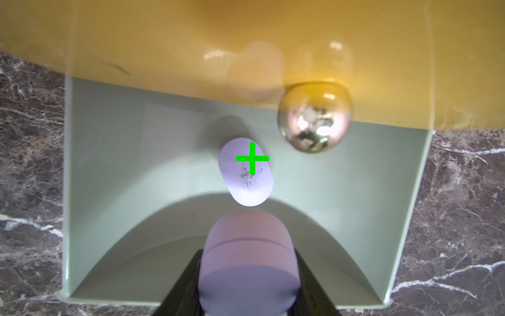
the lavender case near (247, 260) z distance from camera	0.066 metres
